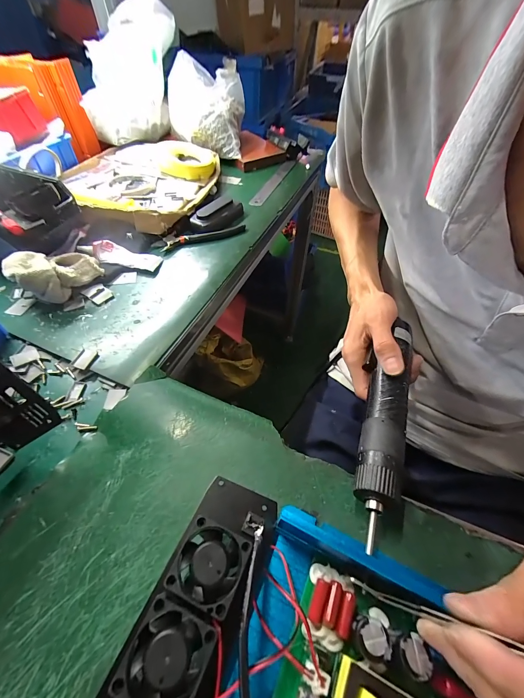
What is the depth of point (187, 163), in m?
0.552
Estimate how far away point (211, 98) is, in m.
0.561
